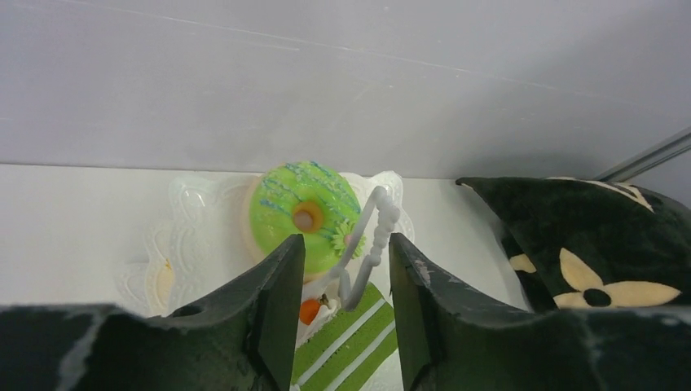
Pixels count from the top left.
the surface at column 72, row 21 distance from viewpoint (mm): 274
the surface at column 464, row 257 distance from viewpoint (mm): 572
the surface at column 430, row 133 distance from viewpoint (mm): 499
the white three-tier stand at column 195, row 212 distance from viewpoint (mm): 191
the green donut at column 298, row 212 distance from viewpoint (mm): 195
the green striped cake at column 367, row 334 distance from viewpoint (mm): 185
